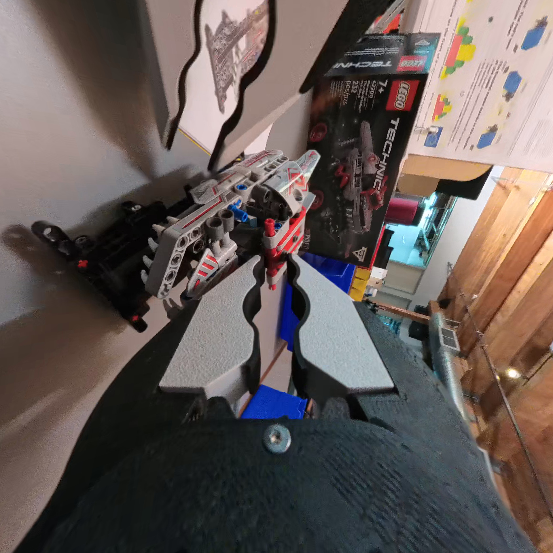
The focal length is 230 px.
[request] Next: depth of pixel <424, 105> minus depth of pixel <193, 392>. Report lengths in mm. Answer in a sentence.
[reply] Pixel <424, 105> is farther from the camera than pixel <193, 392> by 320 mm.
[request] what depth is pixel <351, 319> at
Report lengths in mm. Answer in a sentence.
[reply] The camera sees pixel <351, 319> at a depth of 85 mm.
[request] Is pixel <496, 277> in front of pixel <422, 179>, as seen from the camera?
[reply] no
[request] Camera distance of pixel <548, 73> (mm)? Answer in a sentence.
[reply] Pixel <548, 73> lies at roughly 369 mm from the camera.
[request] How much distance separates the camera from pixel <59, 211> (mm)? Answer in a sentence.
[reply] In this image, the depth of pixel <59, 211> is roughly 113 mm.
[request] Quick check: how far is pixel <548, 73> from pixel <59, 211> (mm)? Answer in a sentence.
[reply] The straight-line distance between pixel <548, 73> and pixel <59, 211> is 665 mm.
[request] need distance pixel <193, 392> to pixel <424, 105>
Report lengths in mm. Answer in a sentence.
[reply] The distance of pixel <193, 392> from pixel <424, 105> is about 522 mm.
